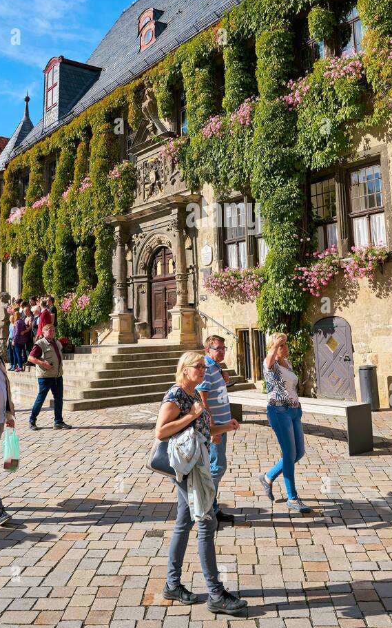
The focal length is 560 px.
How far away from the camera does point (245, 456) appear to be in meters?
8.05

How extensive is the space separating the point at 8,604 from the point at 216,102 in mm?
14062

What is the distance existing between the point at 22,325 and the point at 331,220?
9.14 m

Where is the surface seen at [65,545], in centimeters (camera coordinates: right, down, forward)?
(-112, 197, 518)

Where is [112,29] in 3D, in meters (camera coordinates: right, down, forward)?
(-4.23, -14.31, 27.08)

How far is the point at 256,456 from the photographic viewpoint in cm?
807

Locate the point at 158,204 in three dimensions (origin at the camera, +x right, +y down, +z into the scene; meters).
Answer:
(-1.16, -3.42, 17.33)

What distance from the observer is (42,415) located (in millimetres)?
12155

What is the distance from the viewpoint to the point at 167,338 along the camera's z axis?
17.5 m

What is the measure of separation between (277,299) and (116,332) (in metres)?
7.37

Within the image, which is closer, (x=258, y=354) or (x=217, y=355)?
(x=217, y=355)

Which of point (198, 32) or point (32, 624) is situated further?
point (198, 32)

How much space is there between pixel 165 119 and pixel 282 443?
1406cm

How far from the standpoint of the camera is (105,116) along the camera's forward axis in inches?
783

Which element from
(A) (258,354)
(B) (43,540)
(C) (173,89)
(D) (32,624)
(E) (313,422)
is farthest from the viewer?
(C) (173,89)

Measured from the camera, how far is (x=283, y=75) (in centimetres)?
1321

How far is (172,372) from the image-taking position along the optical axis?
47.8 ft

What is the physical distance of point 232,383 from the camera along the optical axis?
1422 cm

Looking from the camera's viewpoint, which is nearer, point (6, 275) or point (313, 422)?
point (313, 422)

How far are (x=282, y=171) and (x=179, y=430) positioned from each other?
1008cm

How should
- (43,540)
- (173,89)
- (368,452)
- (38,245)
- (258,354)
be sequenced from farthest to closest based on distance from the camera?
(38,245), (173,89), (258,354), (368,452), (43,540)

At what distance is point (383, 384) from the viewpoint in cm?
1151

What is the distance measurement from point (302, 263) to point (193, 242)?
15.0 ft
